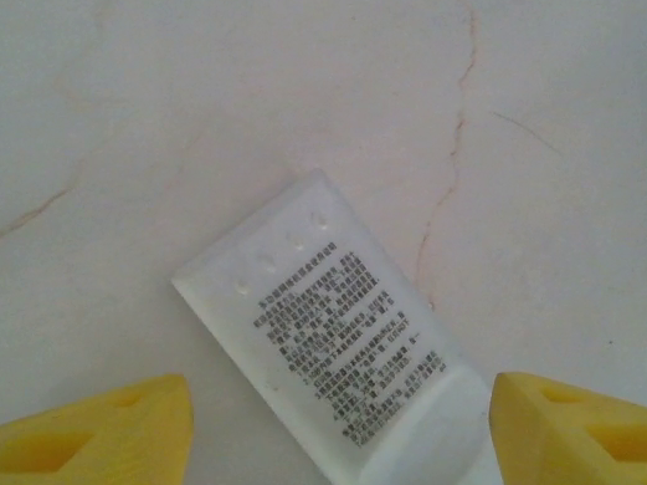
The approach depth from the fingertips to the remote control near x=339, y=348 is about 2.5 cm.
